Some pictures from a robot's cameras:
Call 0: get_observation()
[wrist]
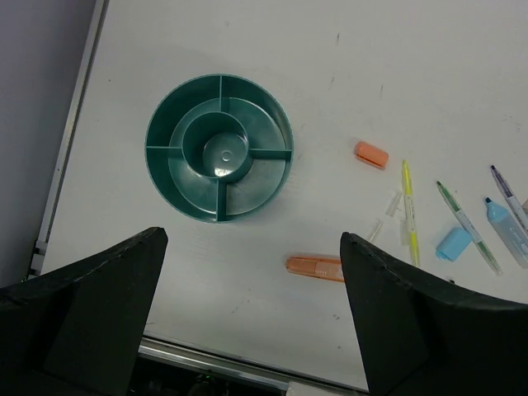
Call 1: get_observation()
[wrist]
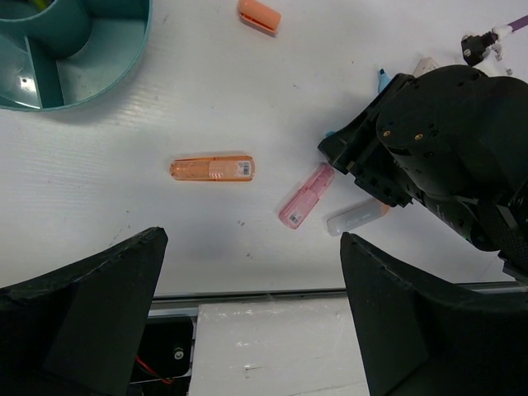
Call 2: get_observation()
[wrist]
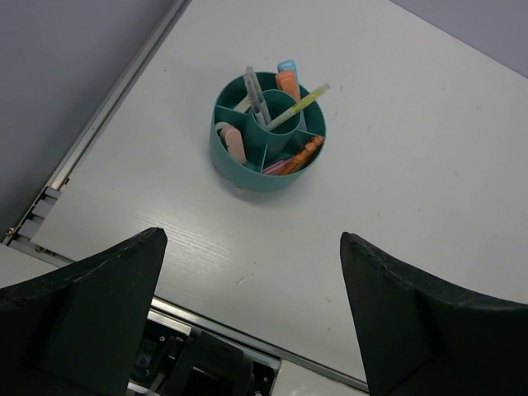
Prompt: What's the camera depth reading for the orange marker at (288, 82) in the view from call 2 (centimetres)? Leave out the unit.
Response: 39.6

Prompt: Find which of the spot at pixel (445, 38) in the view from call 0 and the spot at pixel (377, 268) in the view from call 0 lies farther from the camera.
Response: spot at pixel (445, 38) in the view from call 0

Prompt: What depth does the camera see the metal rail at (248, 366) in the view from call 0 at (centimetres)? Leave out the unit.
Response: 42.1

